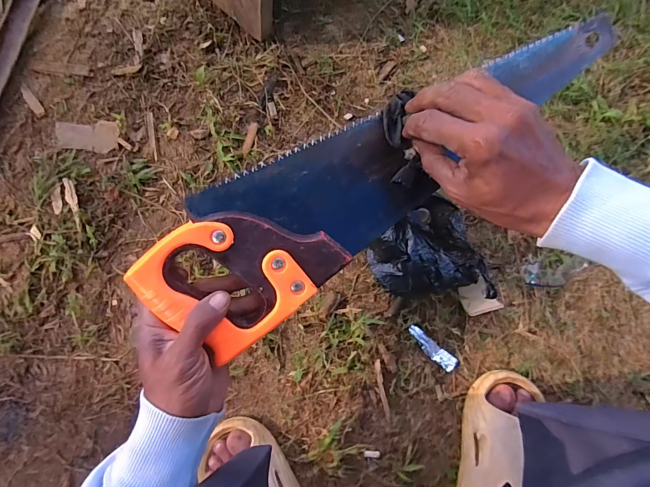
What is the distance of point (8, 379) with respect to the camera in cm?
50.5

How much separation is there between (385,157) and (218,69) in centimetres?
38.5

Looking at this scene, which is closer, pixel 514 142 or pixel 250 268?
pixel 514 142

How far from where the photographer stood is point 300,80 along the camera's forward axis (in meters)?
0.57

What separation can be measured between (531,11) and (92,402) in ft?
2.97

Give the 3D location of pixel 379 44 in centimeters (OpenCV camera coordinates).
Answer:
(9.0, -33.2, 58.5)

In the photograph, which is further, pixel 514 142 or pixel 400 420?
pixel 400 420

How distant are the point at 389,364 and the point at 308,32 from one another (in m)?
0.55

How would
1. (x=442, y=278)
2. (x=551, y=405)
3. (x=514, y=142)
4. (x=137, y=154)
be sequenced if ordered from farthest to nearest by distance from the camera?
(x=137, y=154), (x=442, y=278), (x=551, y=405), (x=514, y=142)

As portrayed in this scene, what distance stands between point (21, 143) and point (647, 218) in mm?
735

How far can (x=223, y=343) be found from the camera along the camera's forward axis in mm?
297

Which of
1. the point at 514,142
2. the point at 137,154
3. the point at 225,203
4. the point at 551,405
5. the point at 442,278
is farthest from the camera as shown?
the point at 137,154

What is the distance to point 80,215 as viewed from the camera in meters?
0.52

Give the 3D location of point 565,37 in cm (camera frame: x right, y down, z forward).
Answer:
(23.5, -20.2, 34.8)

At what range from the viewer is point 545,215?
0.25 m

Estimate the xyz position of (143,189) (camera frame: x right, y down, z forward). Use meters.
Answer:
(-0.280, -0.083, 0.536)

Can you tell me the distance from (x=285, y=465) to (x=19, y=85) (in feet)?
2.24

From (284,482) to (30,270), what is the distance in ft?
1.55

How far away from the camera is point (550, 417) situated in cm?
39.0

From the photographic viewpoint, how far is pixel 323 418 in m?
0.52

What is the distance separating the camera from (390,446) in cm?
51.7

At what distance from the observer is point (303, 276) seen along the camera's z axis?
11.91 inches

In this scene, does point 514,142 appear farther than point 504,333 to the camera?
No
